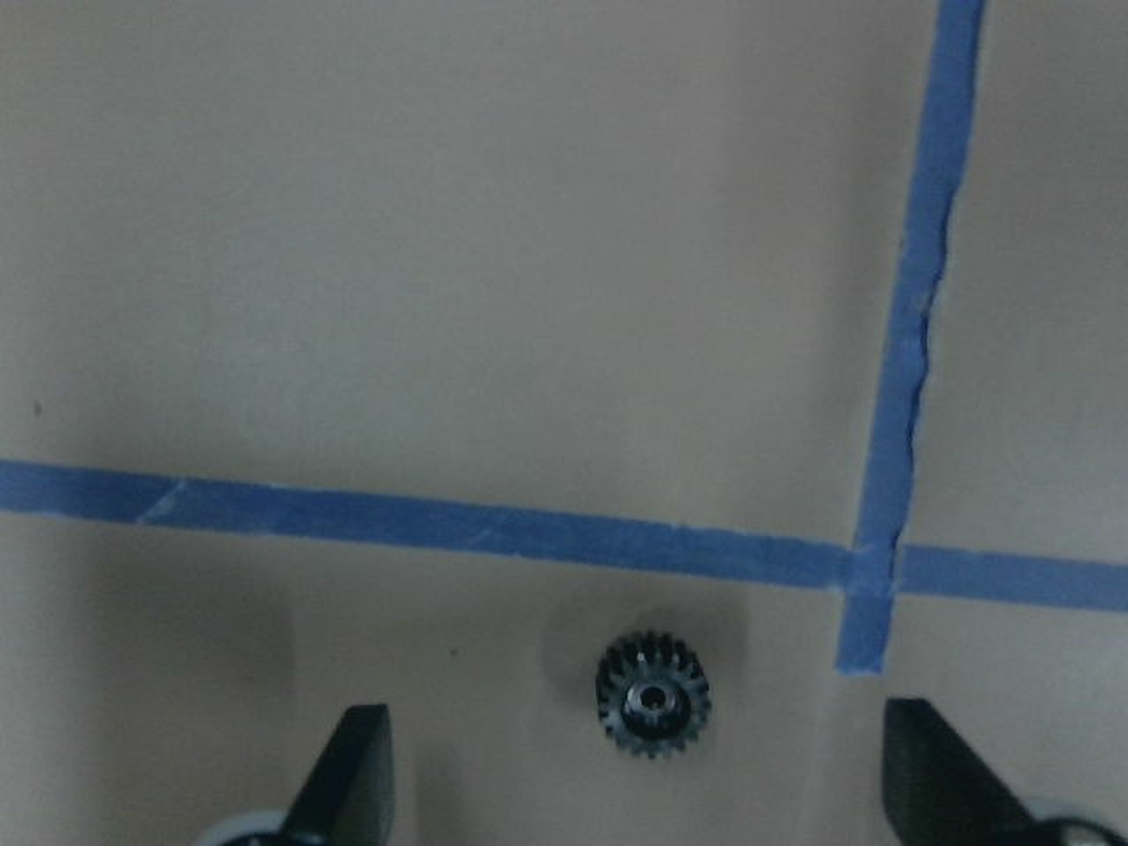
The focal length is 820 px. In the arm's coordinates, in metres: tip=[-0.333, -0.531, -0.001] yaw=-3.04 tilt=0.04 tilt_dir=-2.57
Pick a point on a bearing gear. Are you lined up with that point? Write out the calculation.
Bearing gear: pixel (654, 697)
Where the gripper would land: (632, 719)
Gap right in the image: about 0.004 m
Gap up in the image: about 0.005 m
Image right, in the arm's axes = (cos(yaw), sin(yaw)) = (cos(-3.04), sin(-3.04)) = (-0.995, -0.101)
Image up, in the arm's axes = (-sin(yaw), cos(yaw)) = (0.101, -0.995)
Move = gap right * image right + gap up * image up = 0.004 * (-0.995, -0.101) + 0.005 * (0.101, -0.995) = (-0.003, -0.005) m
Goal = tip + move = (-0.333, -0.531) + (-0.003, -0.005) = (-0.336, -0.536) m
Length of the move = sqrt((-0.003)^2 + (-0.005)^2) = 0.006 m
Lined up (within 0.02 m)? 0.006 < 0.02, so yes
